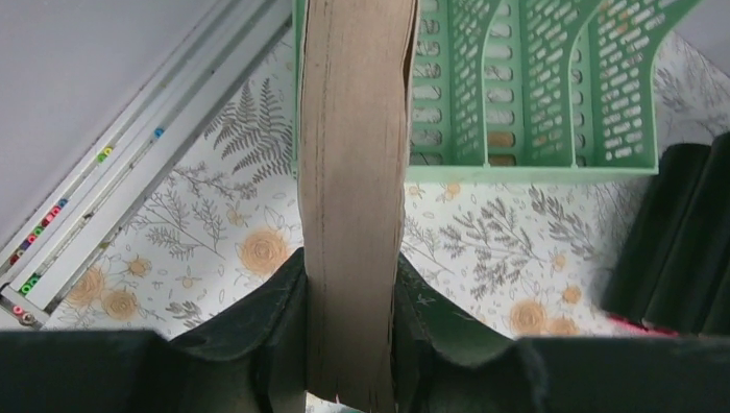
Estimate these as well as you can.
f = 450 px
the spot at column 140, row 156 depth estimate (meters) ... 0.45
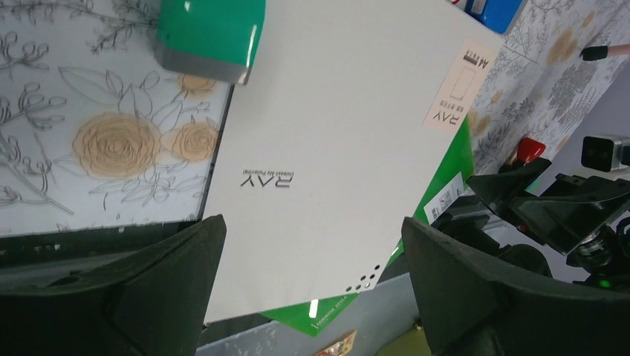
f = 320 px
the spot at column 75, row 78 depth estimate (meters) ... 0.14
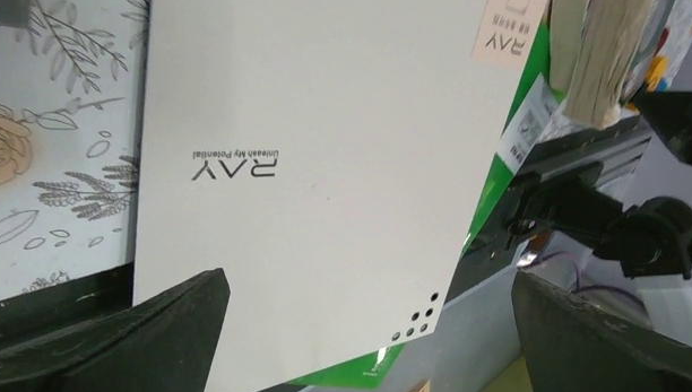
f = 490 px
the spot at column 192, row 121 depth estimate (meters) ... 0.20
